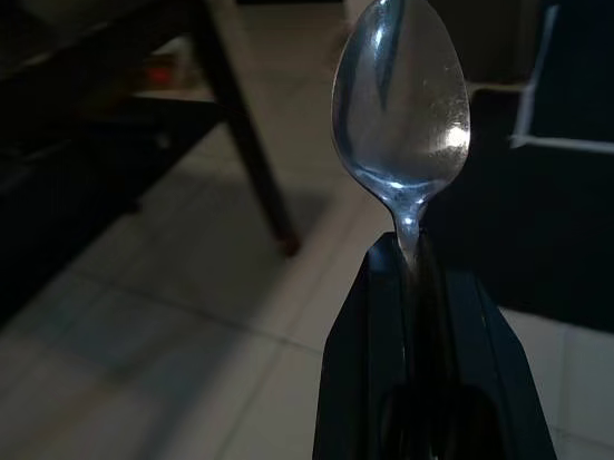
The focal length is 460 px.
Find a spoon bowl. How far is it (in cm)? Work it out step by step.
Position in the image: (399, 118)
Edge pixels: (332, 126), (469, 126)
Span in pixels = 469 - 332 = 137 px
Physical span ≈ 3.9 cm
Depth = focal length · physical span / span in pixels = 460 · 3.9 / 137 = 13.1 cm
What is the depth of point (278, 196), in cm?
100.6
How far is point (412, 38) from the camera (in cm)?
12.7
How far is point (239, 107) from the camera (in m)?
0.864
